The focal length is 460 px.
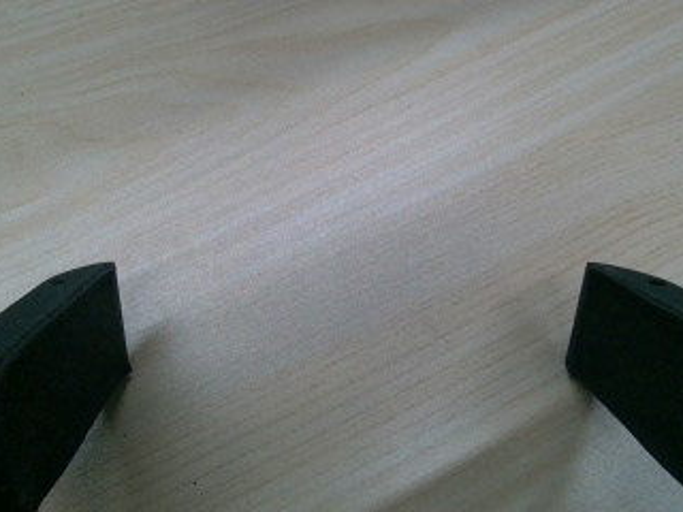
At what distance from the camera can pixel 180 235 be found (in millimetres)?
113

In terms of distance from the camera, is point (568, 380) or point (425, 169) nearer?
point (568, 380)

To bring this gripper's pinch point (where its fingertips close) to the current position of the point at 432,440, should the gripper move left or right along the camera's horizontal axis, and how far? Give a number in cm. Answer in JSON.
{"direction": "right", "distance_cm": 1.9}

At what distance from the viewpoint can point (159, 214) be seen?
11.5 cm

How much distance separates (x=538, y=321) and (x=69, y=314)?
9.7 centimetres

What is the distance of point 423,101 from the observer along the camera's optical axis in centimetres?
13.6

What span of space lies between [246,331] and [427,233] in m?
0.050

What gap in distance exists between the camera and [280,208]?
0.118 m

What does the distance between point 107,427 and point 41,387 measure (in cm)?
3.9

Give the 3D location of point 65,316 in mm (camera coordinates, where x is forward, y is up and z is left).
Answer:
(66, -9, 41)

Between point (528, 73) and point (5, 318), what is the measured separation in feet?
0.479

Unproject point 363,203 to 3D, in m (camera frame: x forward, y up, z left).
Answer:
(0.120, 0.013, -0.005)

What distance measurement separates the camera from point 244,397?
0.098 m

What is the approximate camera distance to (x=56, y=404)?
63mm

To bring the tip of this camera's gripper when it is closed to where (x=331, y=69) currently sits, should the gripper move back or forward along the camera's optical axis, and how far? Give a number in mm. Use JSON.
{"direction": "forward", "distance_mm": 25}

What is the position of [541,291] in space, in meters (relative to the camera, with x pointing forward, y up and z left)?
(0.113, -0.008, -0.047)

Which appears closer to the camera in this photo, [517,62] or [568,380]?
[568,380]

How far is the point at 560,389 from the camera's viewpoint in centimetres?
10.4

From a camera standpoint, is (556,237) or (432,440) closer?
(432,440)

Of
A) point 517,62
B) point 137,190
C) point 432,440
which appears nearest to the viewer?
point 432,440

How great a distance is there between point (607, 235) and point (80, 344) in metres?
0.120

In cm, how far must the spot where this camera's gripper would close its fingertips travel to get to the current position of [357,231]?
1.4

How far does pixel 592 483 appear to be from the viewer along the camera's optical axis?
9.7cm

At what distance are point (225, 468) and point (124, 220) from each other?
0.065 m

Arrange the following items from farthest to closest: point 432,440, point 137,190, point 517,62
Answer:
1. point 517,62
2. point 137,190
3. point 432,440

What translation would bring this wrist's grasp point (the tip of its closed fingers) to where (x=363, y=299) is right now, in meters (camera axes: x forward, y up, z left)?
(-0.005, -0.003, -0.005)

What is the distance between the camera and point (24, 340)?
0.189ft
